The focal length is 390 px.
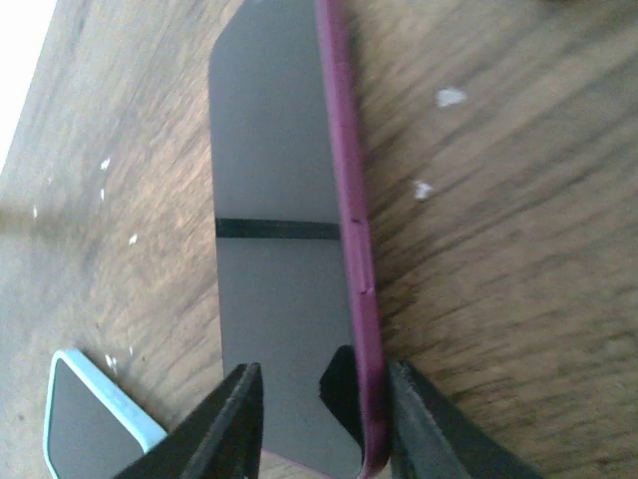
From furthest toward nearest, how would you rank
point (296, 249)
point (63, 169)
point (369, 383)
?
1. point (63, 169)
2. point (296, 249)
3. point (369, 383)

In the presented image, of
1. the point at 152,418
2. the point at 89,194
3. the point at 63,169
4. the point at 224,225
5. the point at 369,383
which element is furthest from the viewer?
the point at 63,169

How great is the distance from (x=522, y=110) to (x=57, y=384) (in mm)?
297

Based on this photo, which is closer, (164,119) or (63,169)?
(164,119)

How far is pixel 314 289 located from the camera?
0.107 m

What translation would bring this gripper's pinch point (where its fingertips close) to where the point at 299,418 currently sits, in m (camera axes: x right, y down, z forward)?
(-0.007, 0.014, 0.014)

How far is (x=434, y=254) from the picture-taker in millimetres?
94

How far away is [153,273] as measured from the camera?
0.195 m

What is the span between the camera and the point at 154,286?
7.61 inches

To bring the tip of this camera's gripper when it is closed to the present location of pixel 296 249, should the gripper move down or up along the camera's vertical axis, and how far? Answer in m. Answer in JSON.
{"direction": "up", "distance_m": 0.033}

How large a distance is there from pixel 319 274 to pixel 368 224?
0.019 m

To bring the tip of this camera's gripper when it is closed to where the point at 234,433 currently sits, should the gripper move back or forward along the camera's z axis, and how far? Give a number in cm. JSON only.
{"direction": "back", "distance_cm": 2.7}

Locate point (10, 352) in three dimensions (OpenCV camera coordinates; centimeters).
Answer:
(-33.6, 11.8, 41.5)

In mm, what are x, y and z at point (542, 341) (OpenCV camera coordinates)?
(44, 20, 77)

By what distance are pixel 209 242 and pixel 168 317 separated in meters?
0.047

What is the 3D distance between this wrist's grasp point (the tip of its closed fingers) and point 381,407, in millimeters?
14

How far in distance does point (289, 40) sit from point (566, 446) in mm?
123

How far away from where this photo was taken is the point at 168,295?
0.182 meters

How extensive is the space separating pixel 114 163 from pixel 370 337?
0.704 ft

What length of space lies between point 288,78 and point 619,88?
0.082m

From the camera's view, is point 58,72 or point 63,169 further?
point 58,72

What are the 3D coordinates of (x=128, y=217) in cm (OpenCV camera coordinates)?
(-11.1, -1.5, 22.1)

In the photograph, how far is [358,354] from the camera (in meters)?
0.093

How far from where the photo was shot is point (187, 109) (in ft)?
0.592

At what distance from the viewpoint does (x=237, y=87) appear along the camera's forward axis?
13.9 cm

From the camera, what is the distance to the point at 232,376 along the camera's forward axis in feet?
0.268

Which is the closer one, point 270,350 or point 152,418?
point 270,350
